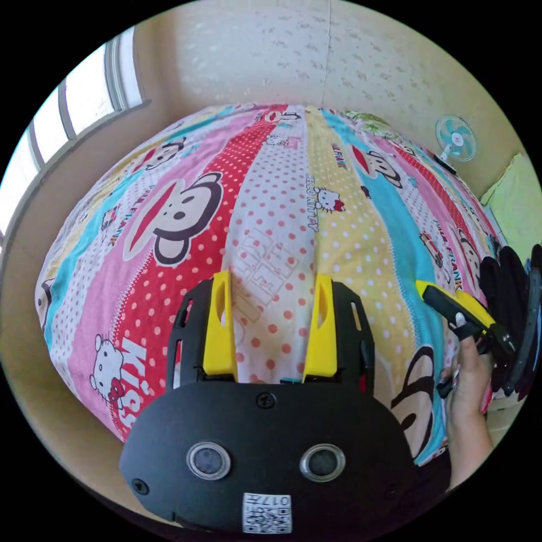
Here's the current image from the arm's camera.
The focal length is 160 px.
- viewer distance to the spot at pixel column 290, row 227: 0.19 meters
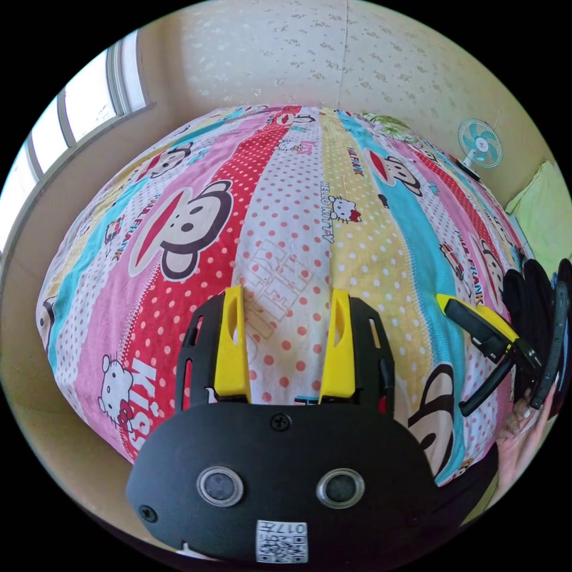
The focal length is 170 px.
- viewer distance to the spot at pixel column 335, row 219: 0.21 meters
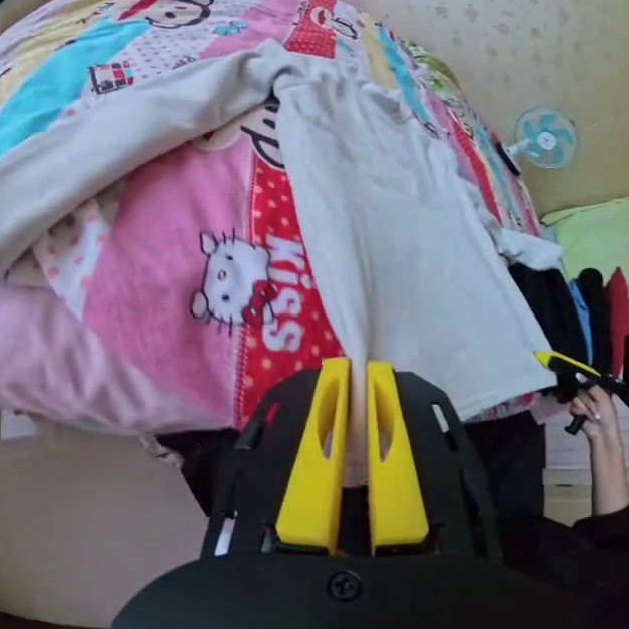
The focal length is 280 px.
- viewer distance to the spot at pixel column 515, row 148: 1.18 meters
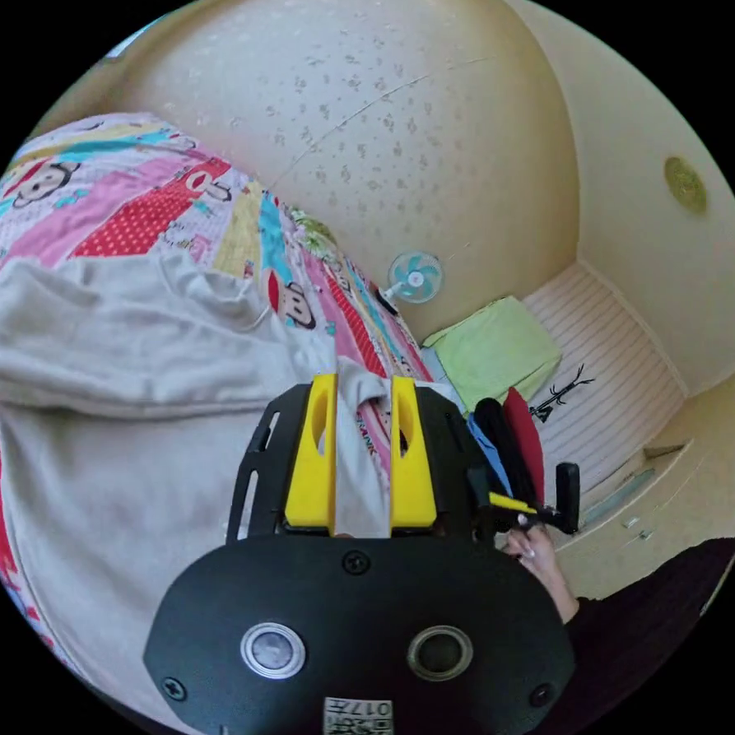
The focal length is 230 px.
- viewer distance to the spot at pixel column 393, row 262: 1.40 meters
